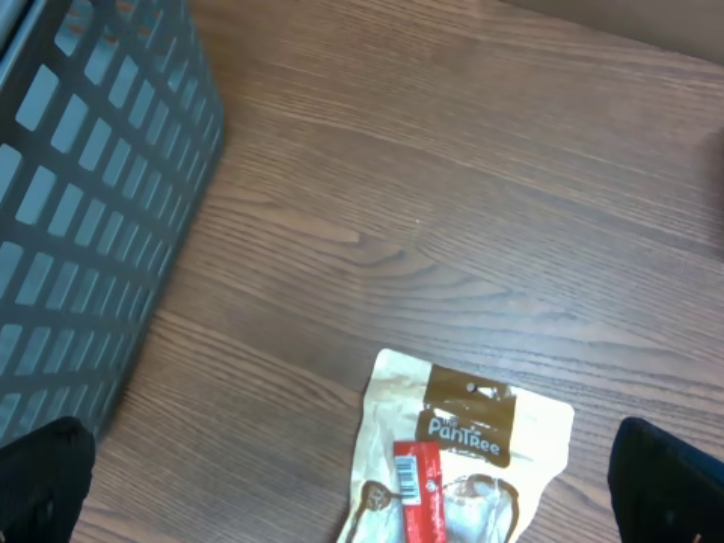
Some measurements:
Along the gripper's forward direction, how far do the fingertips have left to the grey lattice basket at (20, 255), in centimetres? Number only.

12.7

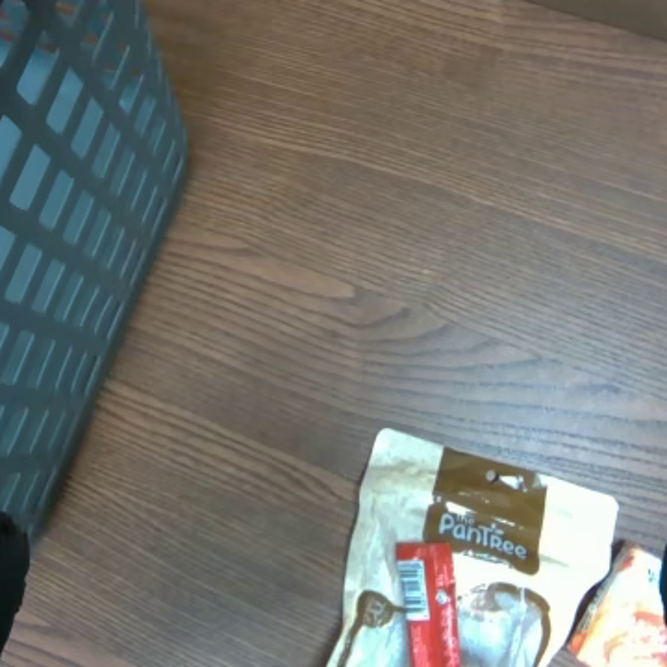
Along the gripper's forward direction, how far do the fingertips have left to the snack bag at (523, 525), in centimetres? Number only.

21.0

